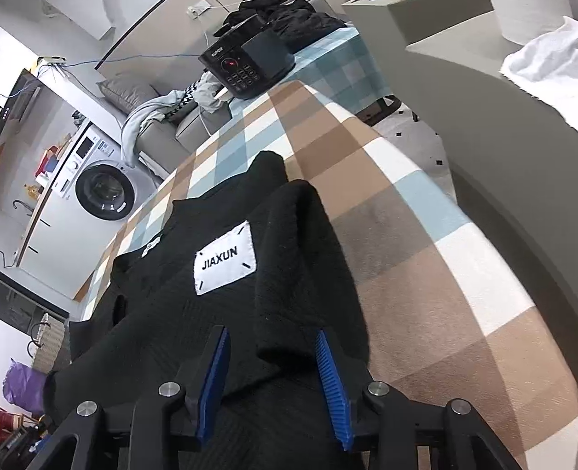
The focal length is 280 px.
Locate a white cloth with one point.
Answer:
[568, 83]

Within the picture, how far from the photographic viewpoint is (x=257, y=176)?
0.30m

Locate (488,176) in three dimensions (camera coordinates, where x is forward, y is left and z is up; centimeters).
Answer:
(23.1, -20.4, 6.6)

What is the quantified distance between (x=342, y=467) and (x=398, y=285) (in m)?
0.11

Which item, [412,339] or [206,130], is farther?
[206,130]

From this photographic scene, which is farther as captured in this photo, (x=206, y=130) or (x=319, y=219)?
(x=206, y=130)

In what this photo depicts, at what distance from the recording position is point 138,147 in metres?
1.48

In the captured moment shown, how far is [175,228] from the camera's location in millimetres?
393

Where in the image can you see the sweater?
(168, 317)

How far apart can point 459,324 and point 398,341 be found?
3.6cm

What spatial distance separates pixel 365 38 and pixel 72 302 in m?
3.40

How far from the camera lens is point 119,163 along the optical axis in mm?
1678

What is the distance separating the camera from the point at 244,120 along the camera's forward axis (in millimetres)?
512

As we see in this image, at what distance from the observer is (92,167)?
1.58m

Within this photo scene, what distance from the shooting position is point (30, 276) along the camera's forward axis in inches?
79.27

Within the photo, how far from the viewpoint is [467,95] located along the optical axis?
0.18 meters

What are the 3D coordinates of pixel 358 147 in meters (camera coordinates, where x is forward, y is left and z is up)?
(0.261, -0.068, 0.087)

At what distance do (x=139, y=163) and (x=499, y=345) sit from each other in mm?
1874
